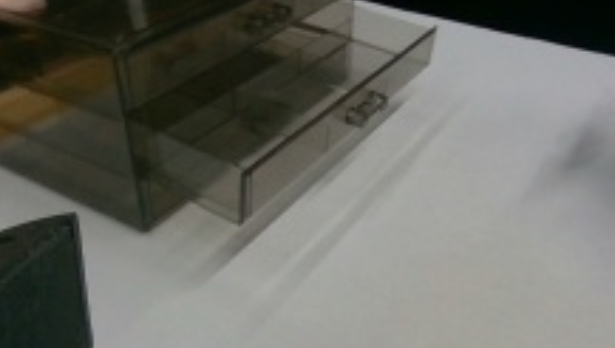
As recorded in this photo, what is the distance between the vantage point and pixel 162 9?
332 millimetres

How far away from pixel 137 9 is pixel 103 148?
75 millimetres

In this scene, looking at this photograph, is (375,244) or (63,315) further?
(375,244)

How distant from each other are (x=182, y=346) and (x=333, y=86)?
26.1cm

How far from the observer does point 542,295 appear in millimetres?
308

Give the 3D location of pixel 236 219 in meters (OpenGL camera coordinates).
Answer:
(-0.033, -0.022, -0.296)

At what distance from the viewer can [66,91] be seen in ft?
1.04

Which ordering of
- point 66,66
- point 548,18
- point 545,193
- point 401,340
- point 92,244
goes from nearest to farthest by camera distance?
point 401,340 → point 66,66 → point 92,244 → point 545,193 → point 548,18

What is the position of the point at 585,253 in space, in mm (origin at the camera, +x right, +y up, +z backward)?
(156, -45, -336)

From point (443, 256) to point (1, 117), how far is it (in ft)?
0.87

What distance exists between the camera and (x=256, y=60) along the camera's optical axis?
384 mm

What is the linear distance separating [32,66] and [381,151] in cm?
21.7

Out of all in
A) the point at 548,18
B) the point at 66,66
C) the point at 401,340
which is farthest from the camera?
the point at 548,18

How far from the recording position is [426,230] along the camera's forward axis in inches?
13.81

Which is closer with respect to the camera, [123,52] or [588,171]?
[123,52]

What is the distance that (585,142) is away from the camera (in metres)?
0.43

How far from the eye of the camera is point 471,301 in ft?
1.00

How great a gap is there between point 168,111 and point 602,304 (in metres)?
0.24

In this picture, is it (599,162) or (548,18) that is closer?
(599,162)

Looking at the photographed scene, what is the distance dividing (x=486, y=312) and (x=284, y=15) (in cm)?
21.9

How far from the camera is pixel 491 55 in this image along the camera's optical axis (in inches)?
21.86

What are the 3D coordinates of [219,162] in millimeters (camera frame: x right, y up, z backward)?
(-41, 5, -290)

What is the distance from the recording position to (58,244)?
0.08 metres
